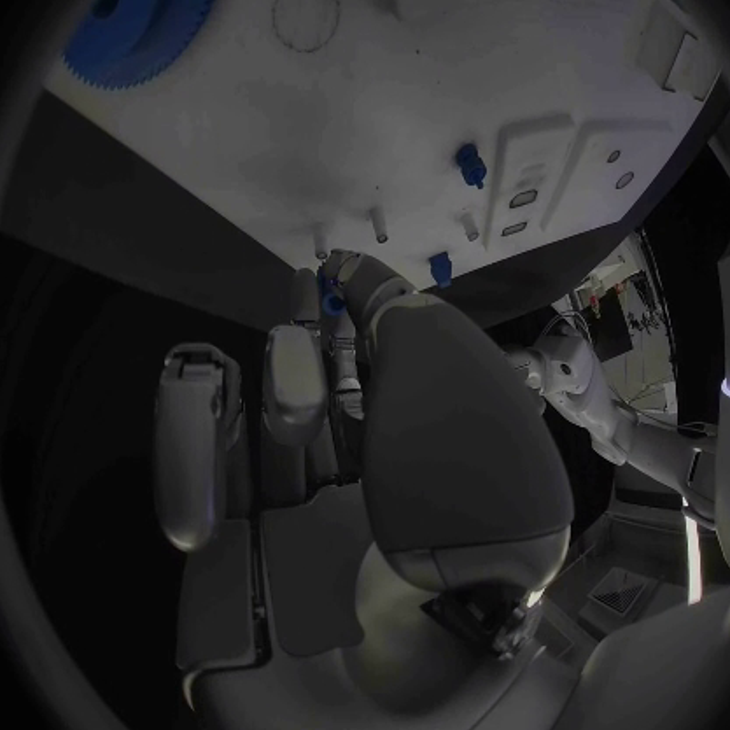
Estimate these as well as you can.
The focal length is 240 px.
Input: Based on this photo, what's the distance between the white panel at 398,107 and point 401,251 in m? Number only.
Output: 0.110
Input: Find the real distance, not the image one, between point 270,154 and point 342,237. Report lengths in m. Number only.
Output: 0.074
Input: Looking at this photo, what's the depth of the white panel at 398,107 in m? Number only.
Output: 0.079
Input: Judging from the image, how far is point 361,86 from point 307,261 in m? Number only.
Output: 0.112
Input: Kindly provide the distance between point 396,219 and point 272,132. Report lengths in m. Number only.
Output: 0.096
